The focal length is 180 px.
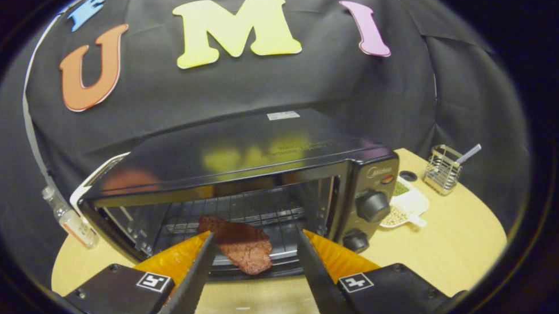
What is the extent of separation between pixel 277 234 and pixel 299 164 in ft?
0.539

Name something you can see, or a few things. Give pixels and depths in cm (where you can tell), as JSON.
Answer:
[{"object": "white dish", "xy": [408, 206], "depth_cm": 29.6}, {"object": "counter", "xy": [448, 257]}, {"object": "small bottle", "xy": [70, 218]}, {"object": "food", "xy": [242, 243], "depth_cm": 19.9}, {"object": "wire rack", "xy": [236, 215]}, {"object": "toaster oven", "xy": [255, 177], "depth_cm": 12.4}]

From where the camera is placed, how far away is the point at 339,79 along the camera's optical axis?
0.515m

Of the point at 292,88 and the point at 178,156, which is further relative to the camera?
the point at 292,88

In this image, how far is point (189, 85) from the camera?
0.420m

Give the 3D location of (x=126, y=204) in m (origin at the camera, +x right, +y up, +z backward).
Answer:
(-0.131, -0.047, -0.111)

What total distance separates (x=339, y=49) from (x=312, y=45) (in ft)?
0.309

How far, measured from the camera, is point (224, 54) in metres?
0.418

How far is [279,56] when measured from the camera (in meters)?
0.455

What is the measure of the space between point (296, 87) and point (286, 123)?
303mm

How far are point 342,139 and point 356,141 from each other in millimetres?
15

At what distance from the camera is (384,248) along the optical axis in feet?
0.762

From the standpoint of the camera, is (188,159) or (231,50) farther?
(231,50)

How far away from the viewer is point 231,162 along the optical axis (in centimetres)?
14.8

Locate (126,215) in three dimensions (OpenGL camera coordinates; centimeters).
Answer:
(-19.2, -8.5, -16.1)

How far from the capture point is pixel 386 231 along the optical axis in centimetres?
26.7

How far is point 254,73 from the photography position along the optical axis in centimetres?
45.7

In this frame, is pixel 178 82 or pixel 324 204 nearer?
pixel 324 204
